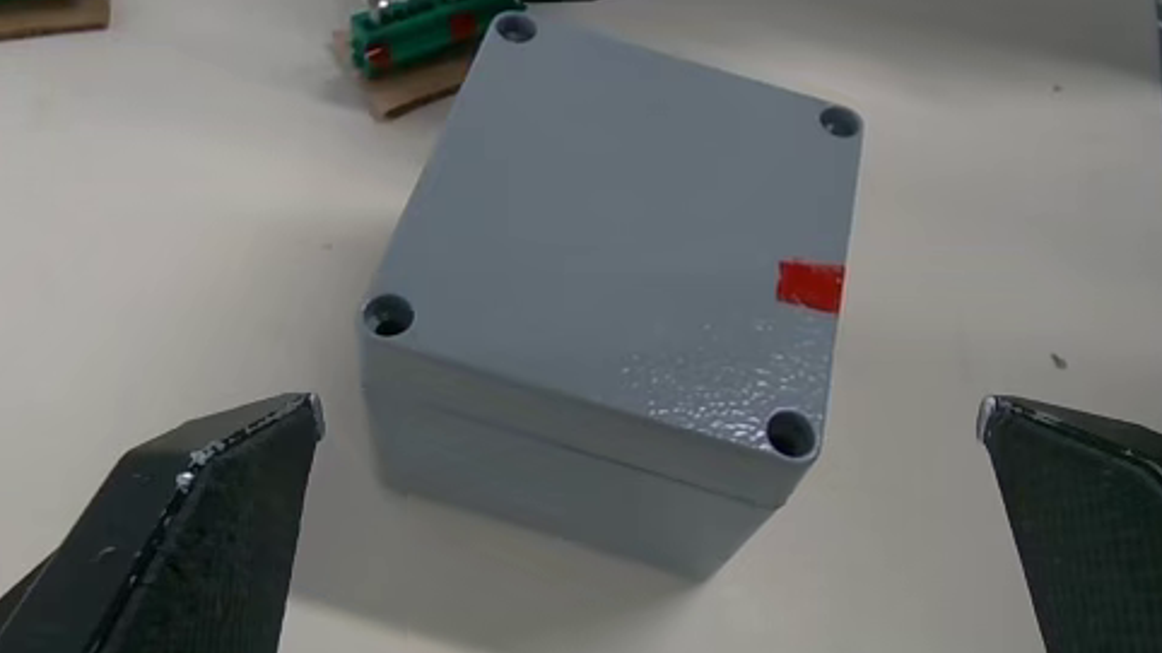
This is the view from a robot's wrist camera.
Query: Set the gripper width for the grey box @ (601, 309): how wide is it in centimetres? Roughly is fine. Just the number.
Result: 7
